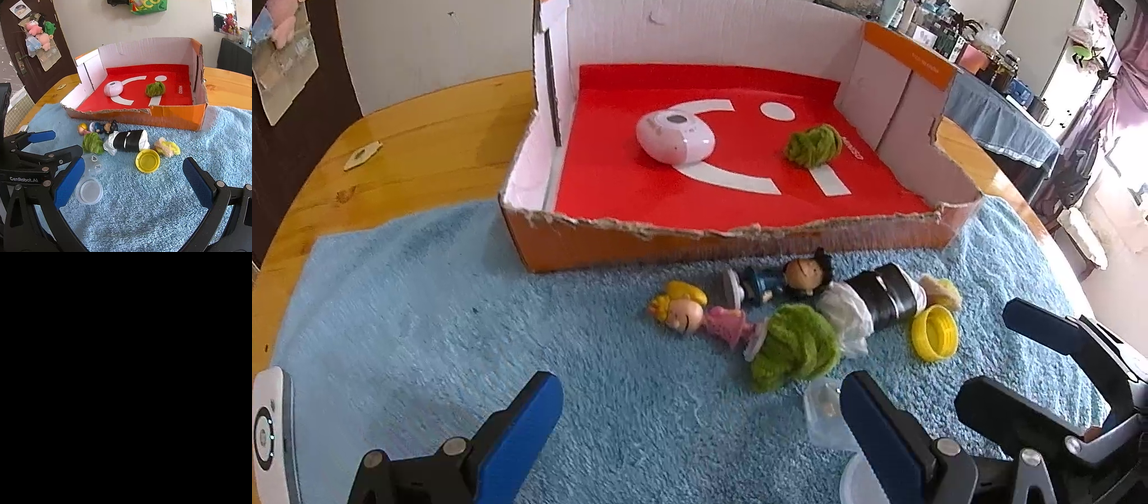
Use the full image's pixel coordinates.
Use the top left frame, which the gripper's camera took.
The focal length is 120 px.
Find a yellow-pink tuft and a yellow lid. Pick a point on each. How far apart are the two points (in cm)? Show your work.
Yellow-pink tuft: pixel (167, 148), depth ~ 14.5 cm
Yellow lid: pixel (147, 161), depth ~ 14.9 cm
Difference across the image ~ 2.9 cm
Depth difference = 14.9 - 14.5 = 0.4 cm
Straight-line distance = sqrt(difference across the image**2 + depth difference**2) = sqrt(2.9**2 + 0.4**2) = 2.9 cm
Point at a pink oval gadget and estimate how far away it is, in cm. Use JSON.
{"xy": [113, 89], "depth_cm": 26.1}
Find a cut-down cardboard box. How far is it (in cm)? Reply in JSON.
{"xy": [178, 113], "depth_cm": 14.6}
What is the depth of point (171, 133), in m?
0.179
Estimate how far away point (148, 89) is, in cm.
23.4
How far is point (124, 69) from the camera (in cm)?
34.2
